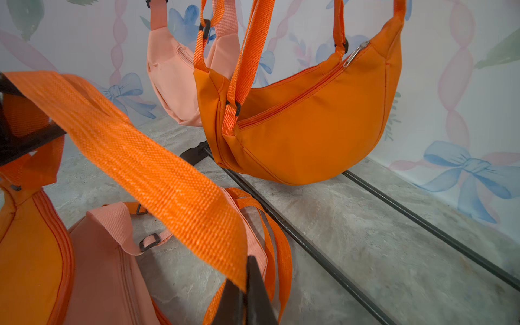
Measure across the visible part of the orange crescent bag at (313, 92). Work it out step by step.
Physical size ≈ 28.3 cm
Endpoints: (197, 92), (395, 92)
Apparent size = 395 - 197 = 198 px
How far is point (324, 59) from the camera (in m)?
0.45
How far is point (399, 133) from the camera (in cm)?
40.1
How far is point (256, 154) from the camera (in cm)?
29.2
